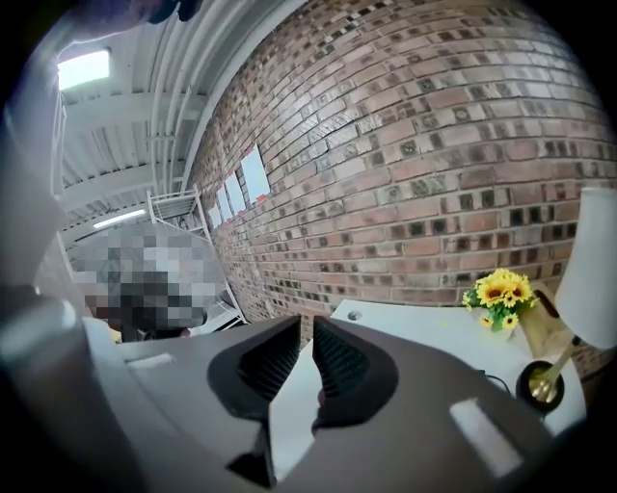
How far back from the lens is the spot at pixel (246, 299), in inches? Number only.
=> 59.7
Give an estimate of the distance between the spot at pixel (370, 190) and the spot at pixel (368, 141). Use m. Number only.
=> 0.164
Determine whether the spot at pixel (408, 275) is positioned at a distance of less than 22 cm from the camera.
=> no
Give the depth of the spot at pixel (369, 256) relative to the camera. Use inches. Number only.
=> 20.4
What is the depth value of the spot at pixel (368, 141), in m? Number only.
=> 0.392
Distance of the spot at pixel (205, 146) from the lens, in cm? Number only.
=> 114.0
